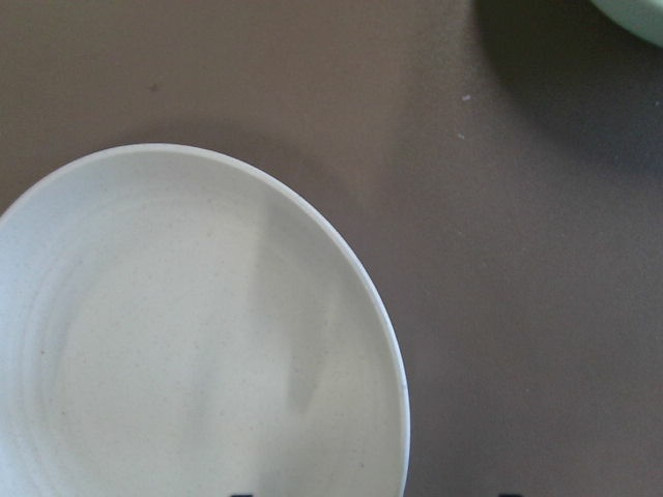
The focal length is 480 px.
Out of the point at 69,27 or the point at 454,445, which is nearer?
the point at 454,445

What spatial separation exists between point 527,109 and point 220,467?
18.7cm

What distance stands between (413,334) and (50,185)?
0.156 meters

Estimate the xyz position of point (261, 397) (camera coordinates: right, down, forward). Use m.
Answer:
(-0.029, 0.062, 0.196)

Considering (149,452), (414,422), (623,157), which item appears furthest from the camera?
(149,452)

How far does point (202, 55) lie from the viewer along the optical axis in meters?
0.201

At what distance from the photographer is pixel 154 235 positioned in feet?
0.677

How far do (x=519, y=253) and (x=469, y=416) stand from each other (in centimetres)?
6.4

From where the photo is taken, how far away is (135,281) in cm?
21.0

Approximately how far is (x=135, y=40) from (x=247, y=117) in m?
0.063

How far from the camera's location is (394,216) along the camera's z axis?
7.25 inches

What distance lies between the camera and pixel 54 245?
0.210 meters

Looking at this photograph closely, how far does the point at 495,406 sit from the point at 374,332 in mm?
54

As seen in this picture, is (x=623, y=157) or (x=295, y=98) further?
(x=295, y=98)

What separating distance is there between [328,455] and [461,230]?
4.02 inches

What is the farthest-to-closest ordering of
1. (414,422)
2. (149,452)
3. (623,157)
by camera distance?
(149,452), (414,422), (623,157)

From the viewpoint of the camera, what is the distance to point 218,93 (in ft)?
0.655

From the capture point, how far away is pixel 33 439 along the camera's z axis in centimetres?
21.8

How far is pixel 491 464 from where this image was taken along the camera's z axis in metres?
0.178

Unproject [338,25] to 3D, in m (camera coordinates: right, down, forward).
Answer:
(0.002, -0.086, 0.187)

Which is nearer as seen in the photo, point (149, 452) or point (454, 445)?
point (454, 445)

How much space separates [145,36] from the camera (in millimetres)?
207

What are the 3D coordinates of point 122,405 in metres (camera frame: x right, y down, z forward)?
(-0.093, 0.070, 0.212)
